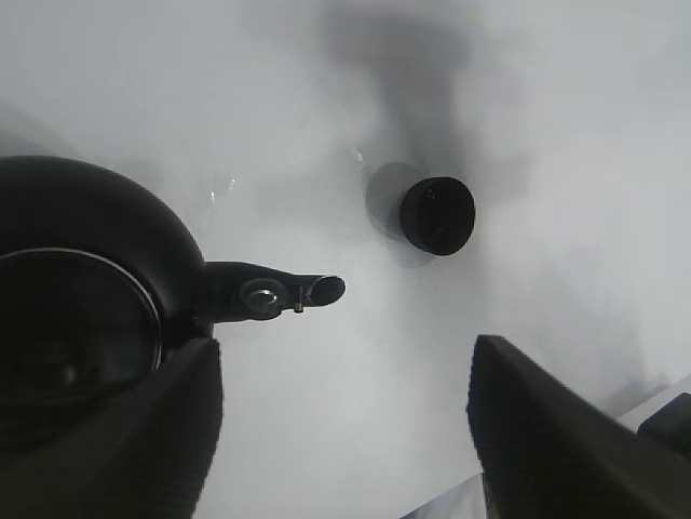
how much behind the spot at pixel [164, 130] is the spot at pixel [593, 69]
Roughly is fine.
143 mm
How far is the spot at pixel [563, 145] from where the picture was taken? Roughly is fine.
404 mm
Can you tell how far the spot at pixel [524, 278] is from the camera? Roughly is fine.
404 mm
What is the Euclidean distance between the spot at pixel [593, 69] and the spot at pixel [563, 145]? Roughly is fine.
70 mm
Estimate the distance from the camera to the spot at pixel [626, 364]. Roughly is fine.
471 mm
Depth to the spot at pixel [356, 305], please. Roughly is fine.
346 mm
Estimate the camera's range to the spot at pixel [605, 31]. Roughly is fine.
423 mm
